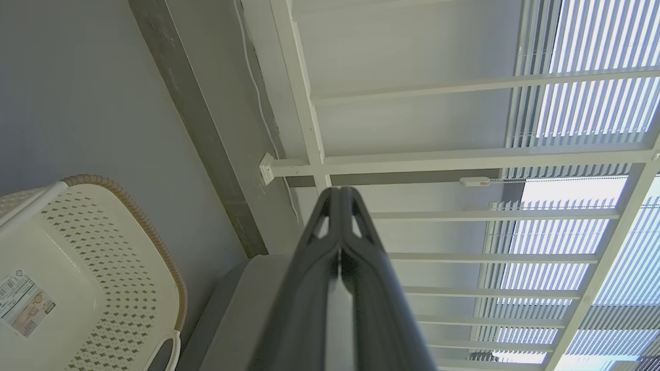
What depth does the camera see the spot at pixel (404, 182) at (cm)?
108.8 centimetres.
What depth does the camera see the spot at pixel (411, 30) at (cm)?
85.9 centimetres.
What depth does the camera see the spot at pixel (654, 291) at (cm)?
127.7 centimetres.
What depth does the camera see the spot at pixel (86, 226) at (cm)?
42.3 centimetres.
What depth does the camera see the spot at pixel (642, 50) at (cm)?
68.4 centimetres.
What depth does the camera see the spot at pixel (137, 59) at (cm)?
58.1 centimetres.
